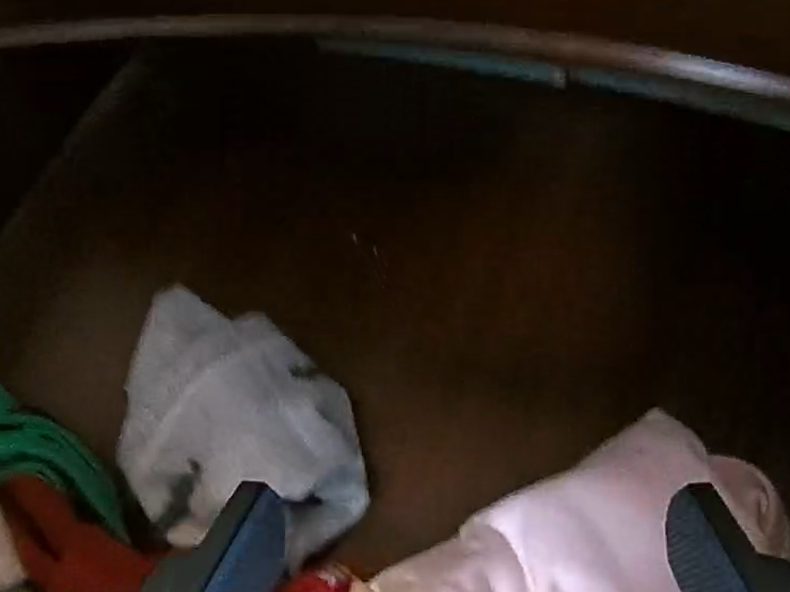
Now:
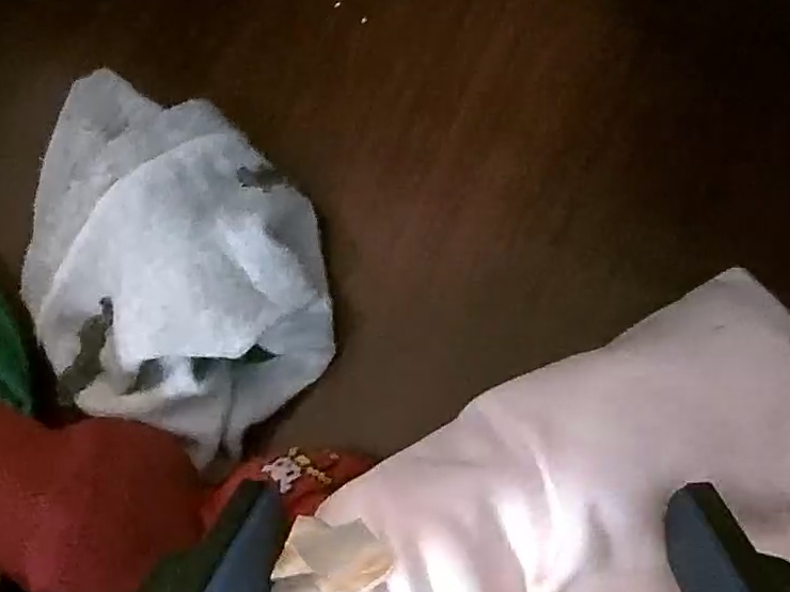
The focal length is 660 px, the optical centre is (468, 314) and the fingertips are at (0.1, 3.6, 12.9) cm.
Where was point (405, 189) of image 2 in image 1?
[415, 377]
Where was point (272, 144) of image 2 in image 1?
[312, 347]
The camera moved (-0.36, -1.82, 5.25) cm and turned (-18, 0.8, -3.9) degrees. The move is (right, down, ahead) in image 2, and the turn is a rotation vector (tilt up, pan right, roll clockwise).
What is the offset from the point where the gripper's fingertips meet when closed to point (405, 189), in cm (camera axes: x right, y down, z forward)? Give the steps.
Same point in image 1: (415, 377)
Lens distortion: too large to triangulate
Estimated depth ~ 15.5 cm
Right of the camera = (x - centre x) * depth / focal length = (405 - 468) * 15.5 / 660 = -1.5 cm
Down from the camera = (y - centre y) * depth / focal length = (189 - 314) * 15.5 / 660 = -2.9 cm
Offset = (right, down, depth) - fingertips = (-1.5, -2.9, 15.5) - (0.1, 3.6, 12.9) = (-1.6, -6.5, 2.6) cm
Would the fingertips close on that exact spot? no
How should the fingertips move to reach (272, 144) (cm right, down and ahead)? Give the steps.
Same point in image 1: (312, 347)
Lens distortion: too large to triangulate
Estimated depth ~ 16.1 cm
Right of the camera ~ -5.1 cm
Down from the camera ~ -4.4 cm
Offset = (right, down, depth) - fingertips = (-5.1, -4.4, 16.1) - (0.1, 3.6, 12.9) = (-5.2, -8.0, 3.2) cm
Would the fingertips close on that exact spot? no
